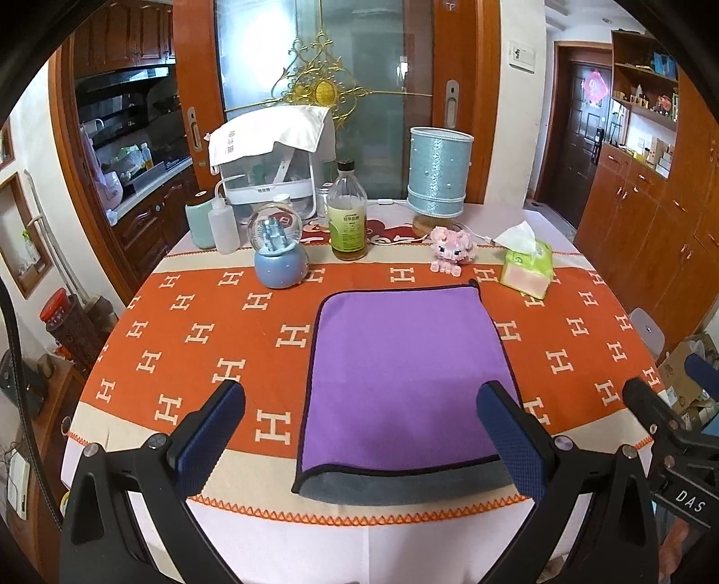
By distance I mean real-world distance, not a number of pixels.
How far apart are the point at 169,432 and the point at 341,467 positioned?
0.25 metres

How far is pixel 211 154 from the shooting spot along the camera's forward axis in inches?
20.83

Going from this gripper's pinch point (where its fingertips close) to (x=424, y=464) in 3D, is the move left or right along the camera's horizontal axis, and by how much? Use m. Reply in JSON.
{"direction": "right", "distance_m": 0.076}

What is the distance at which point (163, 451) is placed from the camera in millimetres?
60

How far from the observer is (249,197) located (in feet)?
2.04

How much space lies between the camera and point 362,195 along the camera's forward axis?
0.47m

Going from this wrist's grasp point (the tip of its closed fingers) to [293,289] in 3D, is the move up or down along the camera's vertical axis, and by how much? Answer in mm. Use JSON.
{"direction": "up", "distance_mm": 61}

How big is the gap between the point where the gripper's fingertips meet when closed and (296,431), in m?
0.23

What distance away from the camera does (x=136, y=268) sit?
1152mm

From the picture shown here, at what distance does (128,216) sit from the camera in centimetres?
105.1

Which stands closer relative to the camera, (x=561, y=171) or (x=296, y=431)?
(x=296, y=431)

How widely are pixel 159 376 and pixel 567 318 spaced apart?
28.98 inches

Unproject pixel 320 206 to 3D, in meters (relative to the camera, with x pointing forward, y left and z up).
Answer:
(0.601, 0.086, 0.223)

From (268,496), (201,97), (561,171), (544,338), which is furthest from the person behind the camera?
(561,171)

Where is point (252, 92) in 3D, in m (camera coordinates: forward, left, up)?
(0.578, 0.301, 0.607)

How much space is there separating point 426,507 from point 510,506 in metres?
0.10

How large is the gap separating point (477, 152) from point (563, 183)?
2.73 meters

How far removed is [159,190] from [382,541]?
6.356 ft

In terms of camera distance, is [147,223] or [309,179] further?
[147,223]

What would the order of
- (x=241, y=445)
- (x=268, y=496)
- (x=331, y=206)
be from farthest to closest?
(x=331, y=206), (x=241, y=445), (x=268, y=496)

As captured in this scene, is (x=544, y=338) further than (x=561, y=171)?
No

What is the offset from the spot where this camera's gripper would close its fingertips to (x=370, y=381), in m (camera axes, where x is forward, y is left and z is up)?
(0.223, -0.017, -0.067)

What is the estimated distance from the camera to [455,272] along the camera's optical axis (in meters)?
0.51

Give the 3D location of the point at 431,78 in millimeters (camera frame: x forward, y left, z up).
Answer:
(550, -203, 620)

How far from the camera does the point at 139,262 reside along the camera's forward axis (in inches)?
46.45

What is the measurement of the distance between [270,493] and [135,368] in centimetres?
32.9

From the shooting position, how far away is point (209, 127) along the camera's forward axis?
620mm
